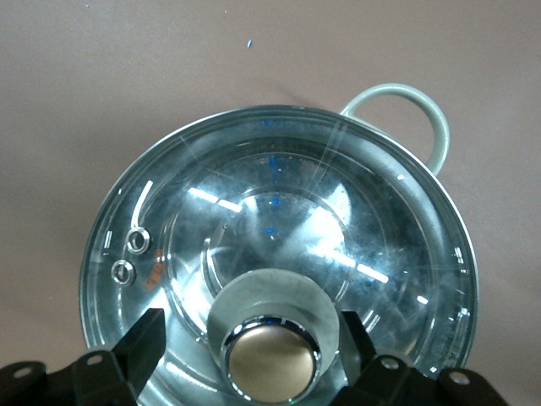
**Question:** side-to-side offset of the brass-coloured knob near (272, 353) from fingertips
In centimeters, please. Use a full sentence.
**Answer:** The horizontal offset in the image from the tool tip to the brass-coloured knob near (272, 353) is 1.0 cm right.

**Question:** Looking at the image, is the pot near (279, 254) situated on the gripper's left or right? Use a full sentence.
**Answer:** To reach the pot near (279, 254), the hand has to go right.

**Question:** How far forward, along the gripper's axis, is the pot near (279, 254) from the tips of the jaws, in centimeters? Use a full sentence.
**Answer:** The axial distance from the jaws to the pot near (279, 254) is 5.5 cm.

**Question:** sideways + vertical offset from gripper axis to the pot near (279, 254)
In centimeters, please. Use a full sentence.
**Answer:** The in-plane displacement from the gripper axis to the pot near (279, 254) amounts to 1.4 cm right and 2.6 cm up.

